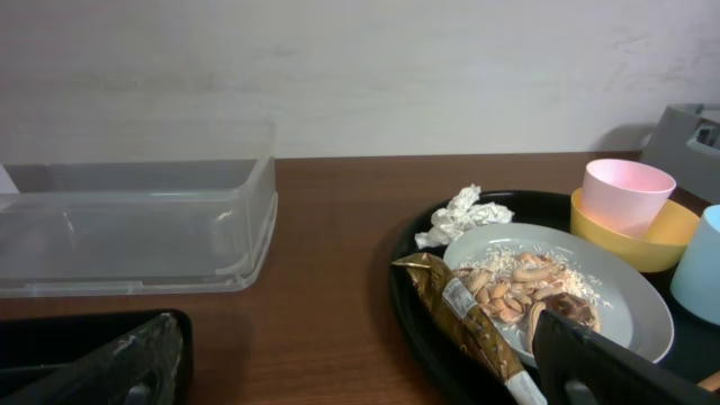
Q: Going sideways, which direction moves the gripper away from the grey-green plate near (636,322): right or left?
A: left
Q: Is the blue cup left of the robot's gripper in this frame? Return a boolean.
A: false
Q: Which way across the photo must the grey-green plate near (636,322) be dragged so that it reaches the gold-brown wrapper? Answer right or left.
A: left
